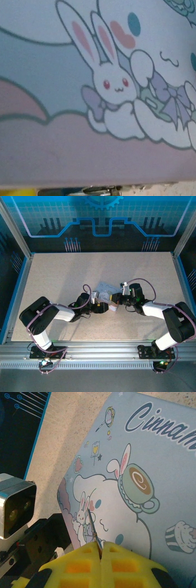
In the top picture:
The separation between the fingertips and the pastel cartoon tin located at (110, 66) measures 2.4 inches.
